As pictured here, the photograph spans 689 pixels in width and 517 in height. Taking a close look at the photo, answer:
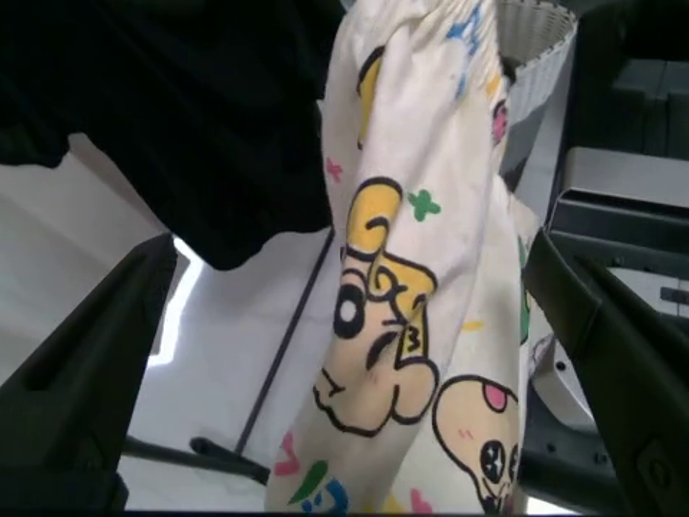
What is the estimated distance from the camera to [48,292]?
3.018ft

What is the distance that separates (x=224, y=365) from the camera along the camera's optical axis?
126.9 cm

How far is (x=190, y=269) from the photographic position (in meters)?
1.391

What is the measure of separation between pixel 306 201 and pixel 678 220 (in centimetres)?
61.6

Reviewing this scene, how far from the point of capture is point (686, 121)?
0.467 metres

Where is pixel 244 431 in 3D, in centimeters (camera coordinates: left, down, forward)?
(25.6, 44.4, 117.4)

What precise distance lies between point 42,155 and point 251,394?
2.613 feet

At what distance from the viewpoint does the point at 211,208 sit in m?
0.854

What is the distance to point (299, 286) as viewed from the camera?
135.8cm

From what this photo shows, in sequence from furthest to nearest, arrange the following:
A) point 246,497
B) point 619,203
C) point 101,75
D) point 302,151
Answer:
point 246,497 > point 302,151 > point 101,75 > point 619,203

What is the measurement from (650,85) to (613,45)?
2.67 inches

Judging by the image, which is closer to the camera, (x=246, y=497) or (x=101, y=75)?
(x=101, y=75)

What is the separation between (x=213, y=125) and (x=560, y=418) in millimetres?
596

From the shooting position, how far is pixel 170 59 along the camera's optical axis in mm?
604

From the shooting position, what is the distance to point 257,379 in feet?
4.061

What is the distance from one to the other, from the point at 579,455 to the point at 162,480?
108.2 cm

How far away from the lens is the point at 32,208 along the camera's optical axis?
0.865 metres

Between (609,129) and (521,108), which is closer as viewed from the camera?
(609,129)

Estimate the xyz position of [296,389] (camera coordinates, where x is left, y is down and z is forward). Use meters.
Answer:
(0.127, 0.344, 1.209)

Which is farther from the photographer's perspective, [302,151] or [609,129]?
[302,151]

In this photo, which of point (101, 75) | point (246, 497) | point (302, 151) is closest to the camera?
point (101, 75)

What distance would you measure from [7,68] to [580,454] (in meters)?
0.739

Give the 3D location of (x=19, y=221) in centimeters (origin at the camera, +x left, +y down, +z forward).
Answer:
(62.0, -7.0, 84.4)
